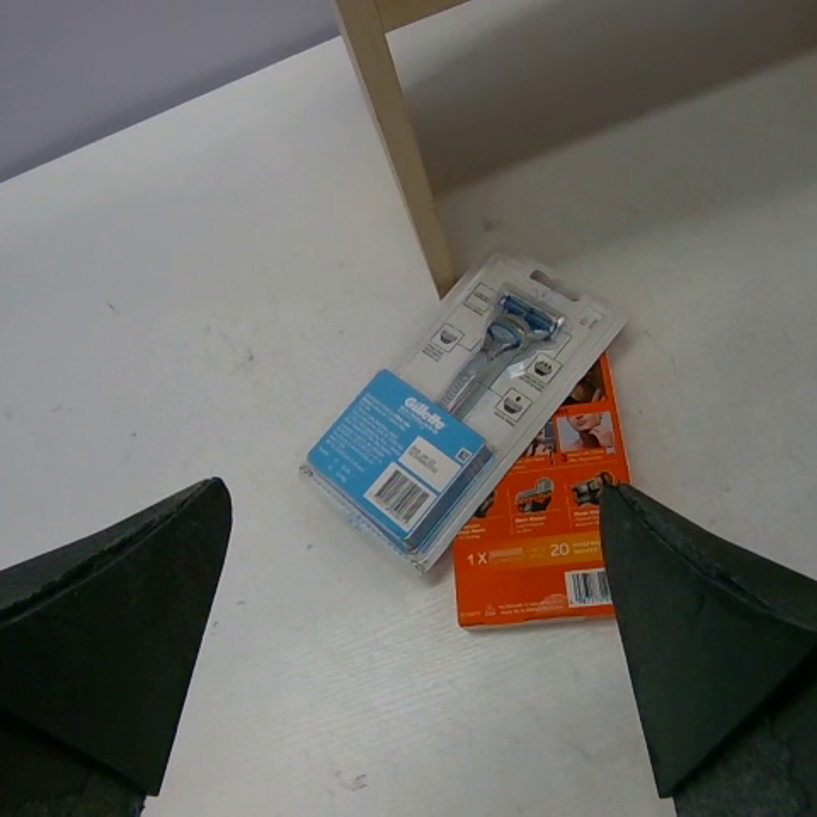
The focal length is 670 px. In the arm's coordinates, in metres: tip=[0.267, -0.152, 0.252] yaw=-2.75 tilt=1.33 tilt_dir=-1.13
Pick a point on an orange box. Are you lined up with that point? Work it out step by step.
Orange box: pixel (528, 552)
Spot straight below the gripper: (509, 626)
Offset right in the image ≈ 0.011 m
Offset up in the image ≈ 0.038 m
Image right, in the arm's axes = (cos(yaw), sin(yaw)) = (cos(-2.75), sin(-2.75)) = (-0.924, -0.382)
Image up, in the arm's axes = (-sin(yaw), cos(yaw)) = (0.382, -0.924)
Move = offset right × image right + offset up × image up = 0.011 × (-0.924, -0.382) + 0.038 × (0.382, -0.924) = (0.004, -0.039) m
Goal = tip + move = (0.267, -0.152) + (0.004, -0.039) = (0.271, -0.191) m
Length of the move = √(0.004² + (-0.039)²) = 0.039 m
Lined up (within 0.02 m)? 0.039 ≥ 0.02, so no
